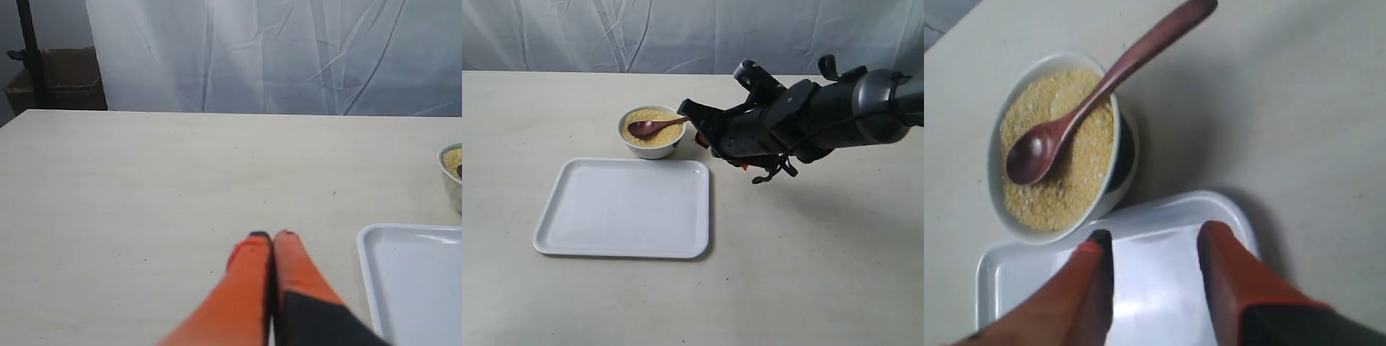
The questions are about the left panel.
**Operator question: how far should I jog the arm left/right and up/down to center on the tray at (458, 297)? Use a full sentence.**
The alignment correction needed for the tray at (458, 297) in the gripper frame is 162 millimeters right and 177 millimeters down.

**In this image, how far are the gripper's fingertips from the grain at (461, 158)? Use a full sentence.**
Measured from the fingertips, the grain at (461, 158) is 446 millimeters away.

